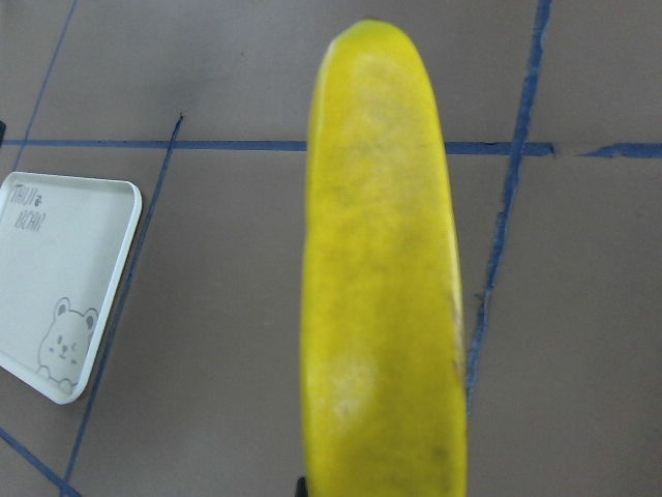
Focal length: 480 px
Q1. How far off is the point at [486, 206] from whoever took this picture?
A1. Maybe 34.5 cm.

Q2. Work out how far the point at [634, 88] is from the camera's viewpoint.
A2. About 31.2 cm from the camera.

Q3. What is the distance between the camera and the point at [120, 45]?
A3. Around 70.5 cm.

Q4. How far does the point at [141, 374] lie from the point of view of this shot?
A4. I'd say 49.9 cm.

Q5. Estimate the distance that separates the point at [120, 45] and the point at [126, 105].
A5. Just about 12.2 cm.

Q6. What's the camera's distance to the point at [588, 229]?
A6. 30.6 cm or so.

